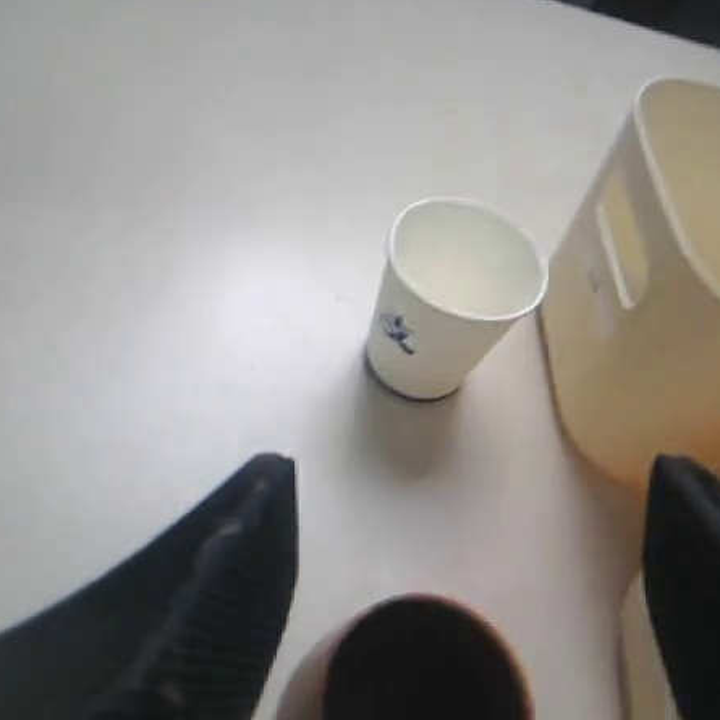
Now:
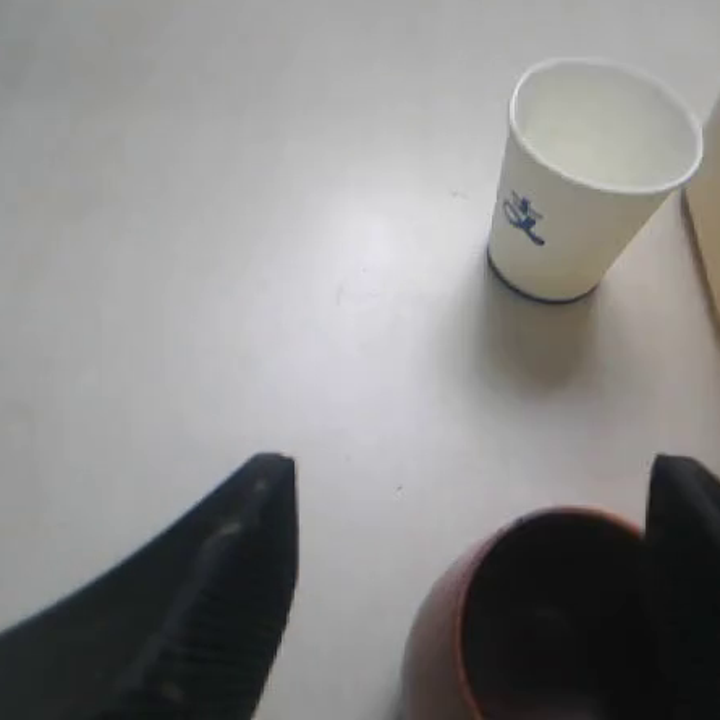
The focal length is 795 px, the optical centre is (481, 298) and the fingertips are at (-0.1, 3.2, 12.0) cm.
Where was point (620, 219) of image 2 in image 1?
[477, 339]
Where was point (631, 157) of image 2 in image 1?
[489, 287]
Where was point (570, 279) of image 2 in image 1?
[436, 382]
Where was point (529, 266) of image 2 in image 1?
[401, 370]
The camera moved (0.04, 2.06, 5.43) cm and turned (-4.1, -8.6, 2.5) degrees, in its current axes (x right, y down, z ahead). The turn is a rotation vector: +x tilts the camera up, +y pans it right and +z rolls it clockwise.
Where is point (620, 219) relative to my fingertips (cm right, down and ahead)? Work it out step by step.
In image 1: (477, 339)
Lens distortion: small
Corrected for the turn = (477, 339) rotated by (4.1, 8.6, -2.5) degrees = (598, 280)
Shift in y = 280 - 219 = 61 px
Pixels from centre = 280 - 298 = -18 px
Depth = (focal length × move down - pixels from centre × move ahead) / shift = (795 × 2.06 - (-18) × 5.43) / 61 = (1637.7 - (-97.74)) / 61 = 1735.44 / 61 = 28.4 cm
Right of the camera = (x - centre x) × depth / focal length = (620 - 481) × 28.4 / 795 = 5.0 cm
Down from the camera = (y - centre y) × depth / focal length = (219 - 298) × 28.4 / 795 = -2.8 cm
From the fingertips = (right, down, depth) - fingertips = (5.0, -2.8, 28.4) - (-0.1, 3.2, 12.0) = (5.1, -6.0, 16.4) cm
Between the fingers? no
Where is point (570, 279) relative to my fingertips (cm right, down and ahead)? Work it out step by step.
In image 1: (436, 382)
Lens distortion: small
Corrected for the turn = (436, 382) rotated by (4.1, 8.6, -2.5) degrees = (558, 324)
Shift in y = 324 - 279 = 45 px
Pixels from centre = 324 - 298 = 26 px
Depth = (focal length × move down - pixels from centre × move ahead) / shift = (795 × 2.06 - 26 × 5.43) / 45 = (1637.7 - 141.18) / 45 = 1496.52 / 45 = 33.3 cm
Right of the camera = (x - centre x) × depth / focal length = (570 - 481) × 33.3 / 795 = 3.7 cm
Down from the camera = (y - centre y) × depth / focal length = (279 - 298) × 33.3 / 795 = -0.8 cm
From the fingertips = (right, down, depth) - fingertips = (3.7, -0.8, 33.3) - (-0.1, 3.2, 12.0) = (3.8, -4.0, 21.3) cm
Between the fingers? no
